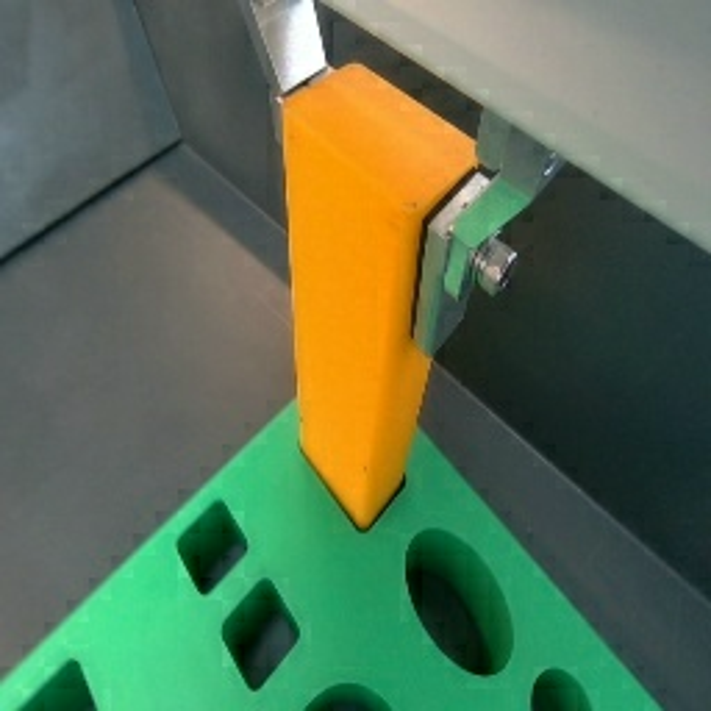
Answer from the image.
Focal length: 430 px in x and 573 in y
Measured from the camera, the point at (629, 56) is 2.4 inches away.
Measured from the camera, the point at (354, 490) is 7.6 inches away.
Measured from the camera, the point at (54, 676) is 7.2 inches away.
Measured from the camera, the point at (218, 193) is 15.9 inches away.
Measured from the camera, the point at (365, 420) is 6.3 inches away.
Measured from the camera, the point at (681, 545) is 9.8 inches away.
